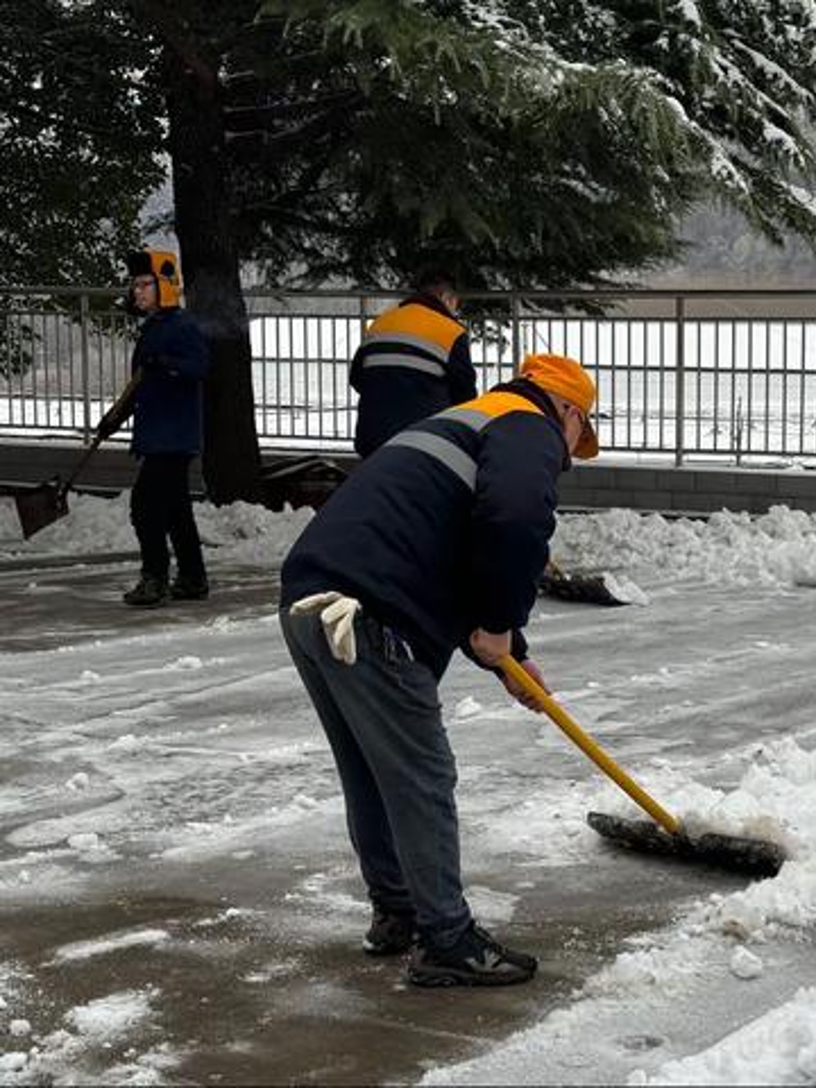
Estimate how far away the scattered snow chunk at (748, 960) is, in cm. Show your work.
Opposite edges: (728, 962), (763, 962)
True size ≈ 8.6 cm
Size in pixels = 763 − 728 = 35 px
Focal length ≈ 1980 px
Depth = focal length × true size / size in pixels = 1980 × 8.6 / 35 = 486.5 cm
